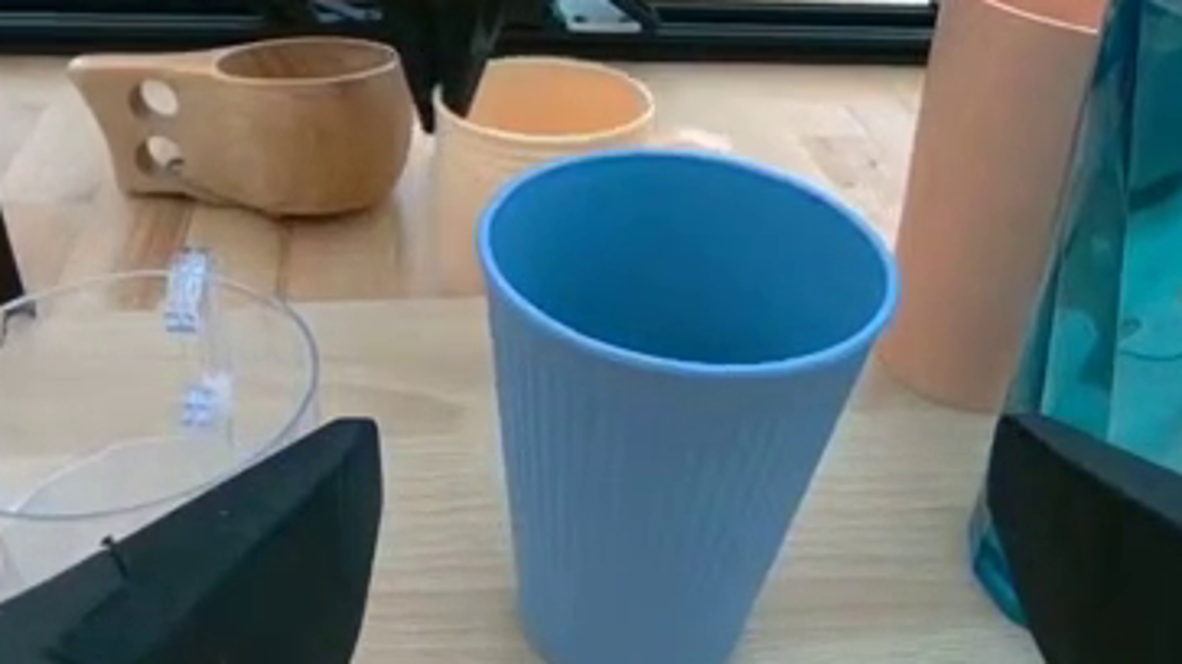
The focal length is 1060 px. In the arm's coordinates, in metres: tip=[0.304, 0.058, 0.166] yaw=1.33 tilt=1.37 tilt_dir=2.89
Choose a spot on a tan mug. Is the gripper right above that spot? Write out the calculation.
Tan mug: at (268, 125)
Spot straight below the gripper: below the picture
Gap right in the picture ≈ -0.144 m
Gap up in the picture ≈ 0.342 m
Picture right, in the arm's axes = (cos(yaw), sin(yaw)) = (cos(1.33), sin(1.33)) = (0.238, 0.971)
Picture up, in the arm's axes = (-sin(yaw), cos(yaw)) = (-0.971, 0.238)
Move = gap right × picture right + gap up × picture up = -0.144 × (0.238, 0.971) + 0.342 × (-0.971, 0.238) = (-0.366, -0.058) m
Target = tip + move = (0.304, 0.058) + (-0.366, -0.058) = (-0.062, 0.000) m
Length of the move = √((-0.366)² + (-0.058)²) = 0.371 m
Lined up (within 0.02 m)? 0.371 ≥ 0.02, so no
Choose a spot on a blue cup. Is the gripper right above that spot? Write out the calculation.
Blue cup: at (688, 278)
Spot straight below the gripper: below the picture
Gap right in the picture ≈ 0.017 m
Gap up in the picture ≈ 0.129 m
Picture right, in the arm's axes = (cos(yaw), sin(yaw)) = (cos(1.33), sin(1.33)) = (0.238, 0.971)
Picture up, in the arm's axes = (-sin(yaw), cos(yaw)) = (-0.971, 0.238)
Move = gap right × picture right + gap up × picture up = 0.017 × (0.238, 0.971) + 0.129 × (-0.971, 0.238) = (-0.121, 0.047) m
Target = tip + move = (0.304, 0.058) + (-0.121, 0.047) = (0.183, 0.105) m
Length of the move = √((-0.121)² + 0.047²) = 0.130 m
Lined up (within 0.02 m)? 0.130 ≥ 0.02, so no
